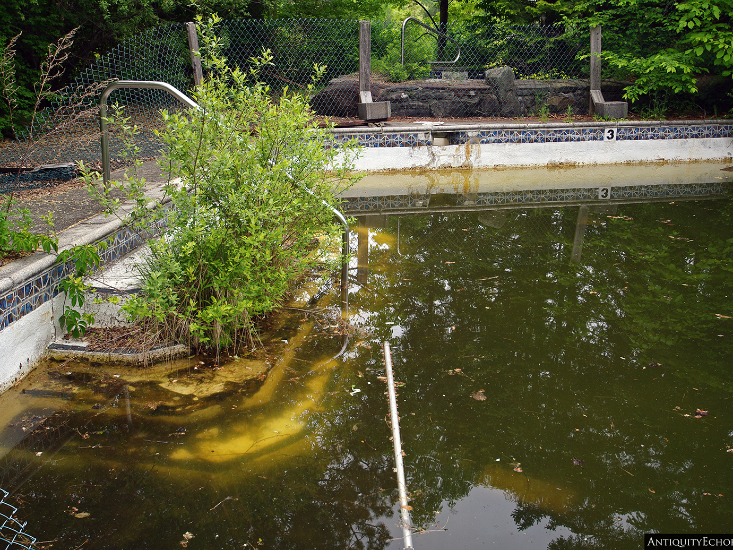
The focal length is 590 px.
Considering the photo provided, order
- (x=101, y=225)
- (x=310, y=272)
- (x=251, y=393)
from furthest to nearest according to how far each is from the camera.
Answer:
(x=310, y=272), (x=101, y=225), (x=251, y=393)

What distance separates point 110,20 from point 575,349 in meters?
9.78

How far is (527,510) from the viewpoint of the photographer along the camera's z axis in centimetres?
253

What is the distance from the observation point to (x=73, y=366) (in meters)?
3.53

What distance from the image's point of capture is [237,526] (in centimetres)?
237

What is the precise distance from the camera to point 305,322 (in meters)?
4.25

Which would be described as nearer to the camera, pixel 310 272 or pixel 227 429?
pixel 227 429

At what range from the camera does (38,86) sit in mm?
10786

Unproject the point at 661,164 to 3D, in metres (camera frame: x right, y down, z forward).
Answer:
(4.77, -1.79, 9.70)

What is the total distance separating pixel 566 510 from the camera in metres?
2.53

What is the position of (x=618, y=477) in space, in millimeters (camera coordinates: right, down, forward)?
(1142, 918, 2719)

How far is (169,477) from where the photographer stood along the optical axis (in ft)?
8.65

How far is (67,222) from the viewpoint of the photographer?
4.37 m

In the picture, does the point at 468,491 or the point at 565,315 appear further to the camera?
the point at 565,315

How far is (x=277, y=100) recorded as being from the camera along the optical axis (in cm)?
1148

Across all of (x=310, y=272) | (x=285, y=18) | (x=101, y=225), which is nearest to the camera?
(x=101, y=225)

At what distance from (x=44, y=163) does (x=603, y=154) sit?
811 cm

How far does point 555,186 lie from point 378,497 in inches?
259

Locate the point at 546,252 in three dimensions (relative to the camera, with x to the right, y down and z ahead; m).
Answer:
(1.68, -0.21, 5.58)

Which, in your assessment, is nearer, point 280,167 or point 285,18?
point 280,167

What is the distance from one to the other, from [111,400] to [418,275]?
266 centimetres

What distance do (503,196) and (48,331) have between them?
5715mm

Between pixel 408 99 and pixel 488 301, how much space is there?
281 inches
